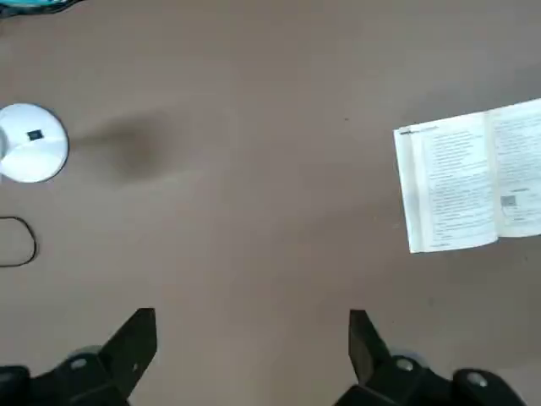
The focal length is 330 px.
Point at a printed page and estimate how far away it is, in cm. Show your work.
Position in the image: (516, 124)
Endpoints: (514, 105), (514, 236)
Apparent span = 236 - 105 = 131 px
Physical span: about 24.0 cm
Depth = focal length * physical span / apparent span = 330 * 24.0 / 131 = 60.5 cm
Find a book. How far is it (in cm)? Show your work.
Position in the image: (470, 167)
Endpoints: (466, 114), (484, 243)
Apparent span = sqrt((484 - 466)^2 + (243 - 114)^2) = 130 px
Physical span: about 23.6 cm
Depth = focal length * physical span / apparent span = 330 * 23.6 / 130 = 59.9 cm
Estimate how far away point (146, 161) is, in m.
0.60
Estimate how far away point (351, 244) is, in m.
0.63
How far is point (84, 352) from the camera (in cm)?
10.2
